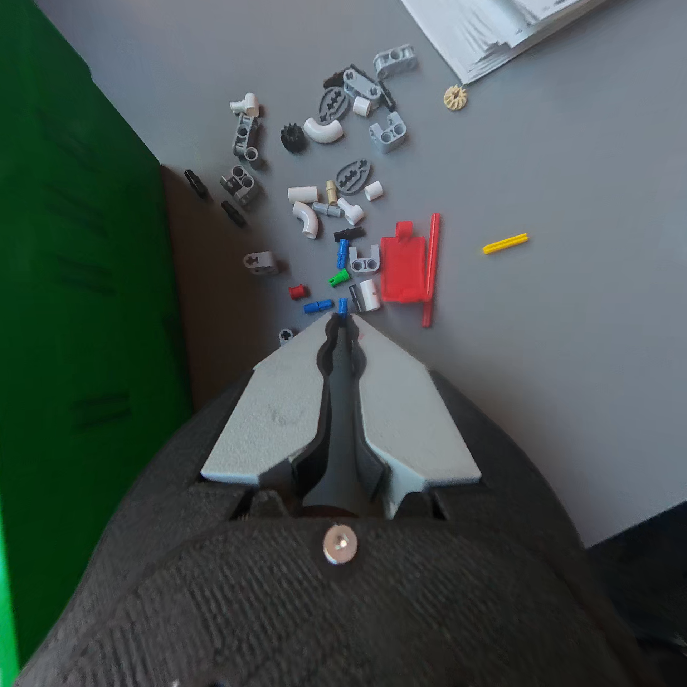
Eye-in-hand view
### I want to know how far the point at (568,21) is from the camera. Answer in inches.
Approx. 6.3 inches.

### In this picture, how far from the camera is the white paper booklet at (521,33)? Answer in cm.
Approx. 15.0 centimetres.

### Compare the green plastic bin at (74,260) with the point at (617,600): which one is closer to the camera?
The green plastic bin at (74,260).

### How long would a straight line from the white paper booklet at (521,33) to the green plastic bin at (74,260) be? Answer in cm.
Approx. 23.2 centimetres.

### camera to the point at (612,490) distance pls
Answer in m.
Approx. 0.156 metres.

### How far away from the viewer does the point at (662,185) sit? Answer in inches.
Approx. 6.3 inches.

